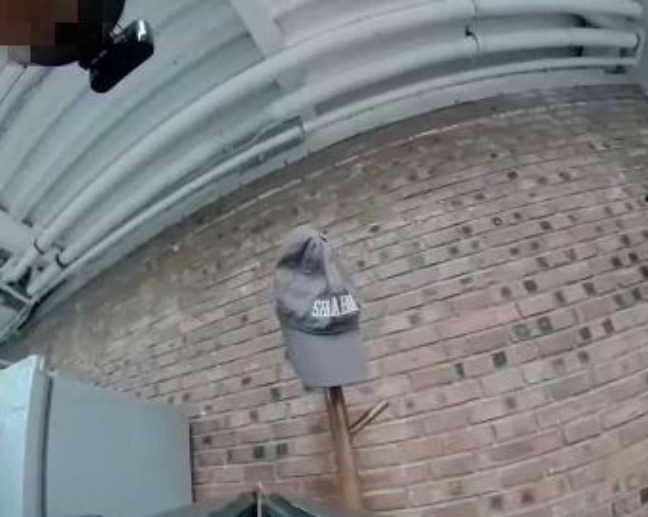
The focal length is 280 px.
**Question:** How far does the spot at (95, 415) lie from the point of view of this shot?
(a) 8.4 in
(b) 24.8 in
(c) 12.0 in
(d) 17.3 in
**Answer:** d

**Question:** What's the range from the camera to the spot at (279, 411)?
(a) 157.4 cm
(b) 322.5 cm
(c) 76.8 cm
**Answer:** c

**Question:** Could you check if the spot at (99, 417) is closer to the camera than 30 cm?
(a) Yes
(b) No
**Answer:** b

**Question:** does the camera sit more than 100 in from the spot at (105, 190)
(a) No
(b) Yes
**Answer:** a

